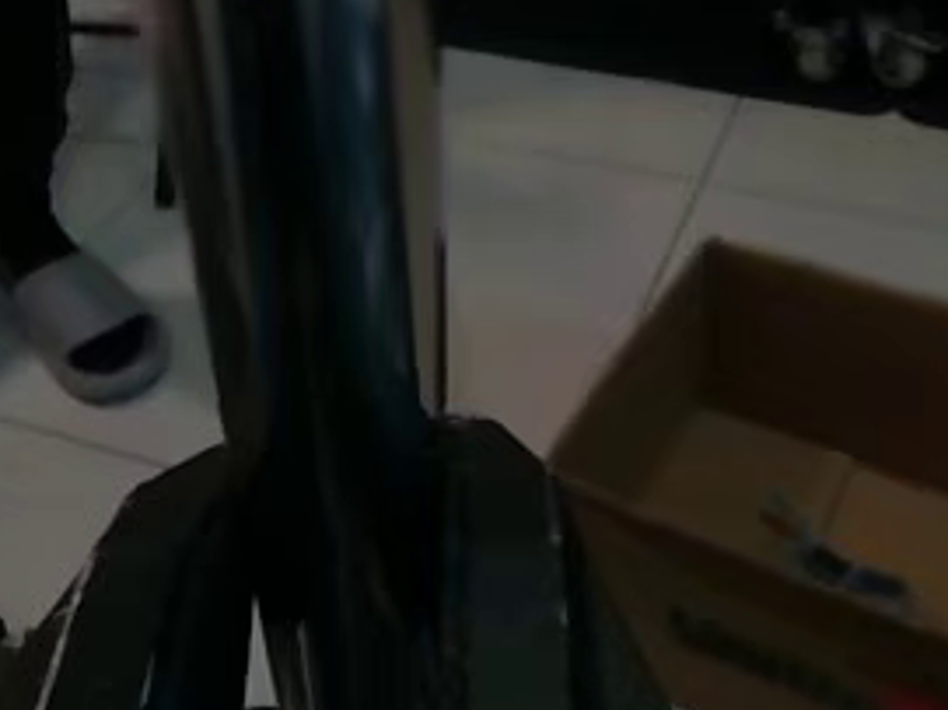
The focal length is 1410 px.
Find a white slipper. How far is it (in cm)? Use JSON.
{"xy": [75, 295], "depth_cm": 116.5}
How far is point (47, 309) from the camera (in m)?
1.162
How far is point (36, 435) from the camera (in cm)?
109.9
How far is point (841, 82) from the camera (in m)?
1.517
